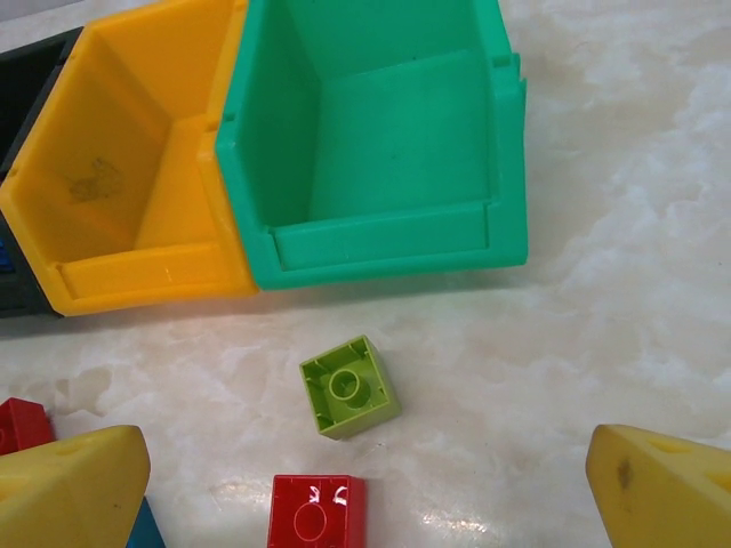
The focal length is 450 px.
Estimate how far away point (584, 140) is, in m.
0.231
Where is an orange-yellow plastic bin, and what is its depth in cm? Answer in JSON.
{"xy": [115, 206], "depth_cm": 27.3}
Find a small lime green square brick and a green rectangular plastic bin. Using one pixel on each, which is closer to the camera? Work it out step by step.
Small lime green square brick: pixel (348, 387), depth: about 19.4 cm
Green rectangular plastic bin: pixel (369, 145), depth: about 26.8 cm
Depths: 19.4 < 26.8
Answer: small lime green square brick
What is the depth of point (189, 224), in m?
0.281
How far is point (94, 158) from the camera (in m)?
0.262
